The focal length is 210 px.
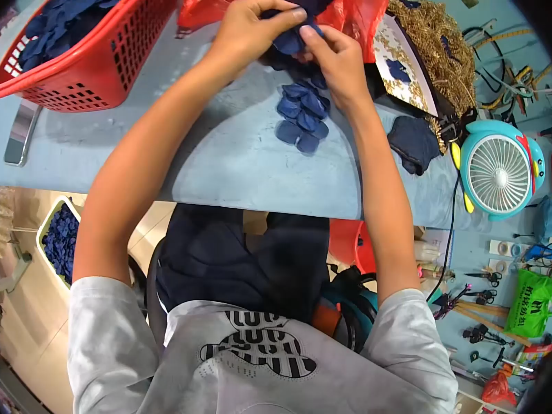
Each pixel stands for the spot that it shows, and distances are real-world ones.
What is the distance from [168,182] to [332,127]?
0.708 ft

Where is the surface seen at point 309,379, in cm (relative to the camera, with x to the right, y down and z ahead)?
(3.8, 17.3, 16.0)

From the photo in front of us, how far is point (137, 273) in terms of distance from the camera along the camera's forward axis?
0.397 metres

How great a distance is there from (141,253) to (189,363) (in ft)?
2.723

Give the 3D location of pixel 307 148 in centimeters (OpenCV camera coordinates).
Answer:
(3.7, -6.8, 24.1)

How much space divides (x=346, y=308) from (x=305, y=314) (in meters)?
0.089

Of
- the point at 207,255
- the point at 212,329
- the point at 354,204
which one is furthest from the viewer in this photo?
the point at 207,255

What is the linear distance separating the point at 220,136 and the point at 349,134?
0.574ft

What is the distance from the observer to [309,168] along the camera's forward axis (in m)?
0.253

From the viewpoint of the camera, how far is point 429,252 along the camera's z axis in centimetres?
111.1

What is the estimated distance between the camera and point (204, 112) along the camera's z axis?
0.209 meters

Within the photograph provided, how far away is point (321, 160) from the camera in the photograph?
0.257 metres

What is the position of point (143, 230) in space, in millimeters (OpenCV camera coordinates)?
(-609, 107, 831)

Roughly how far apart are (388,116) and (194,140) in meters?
0.307

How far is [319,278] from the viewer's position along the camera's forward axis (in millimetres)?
447

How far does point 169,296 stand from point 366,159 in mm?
413

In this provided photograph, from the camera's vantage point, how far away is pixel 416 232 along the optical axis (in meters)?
1.272

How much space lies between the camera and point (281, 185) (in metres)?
0.246

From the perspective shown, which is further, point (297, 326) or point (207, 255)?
point (207, 255)

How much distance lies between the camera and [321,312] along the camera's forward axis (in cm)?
41.4

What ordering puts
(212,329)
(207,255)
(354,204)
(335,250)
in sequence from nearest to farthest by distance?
(212,329), (354,204), (207,255), (335,250)

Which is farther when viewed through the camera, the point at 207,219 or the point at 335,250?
the point at 335,250

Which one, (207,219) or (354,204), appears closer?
(354,204)
